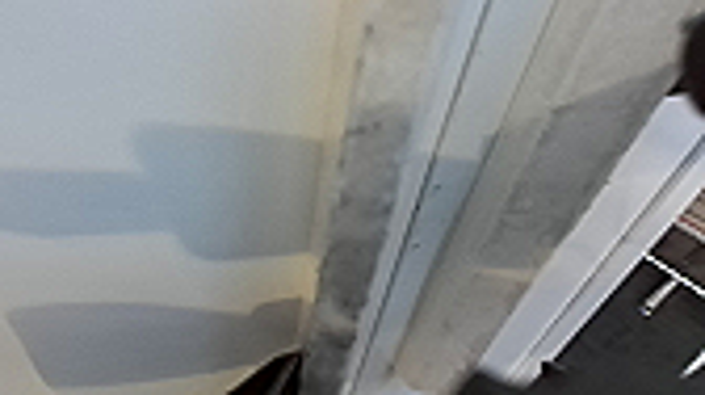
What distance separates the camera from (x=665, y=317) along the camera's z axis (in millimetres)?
1469

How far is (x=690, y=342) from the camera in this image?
1388mm

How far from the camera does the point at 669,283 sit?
1.556m

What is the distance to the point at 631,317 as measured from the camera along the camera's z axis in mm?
1463

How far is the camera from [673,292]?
158.1 centimetres
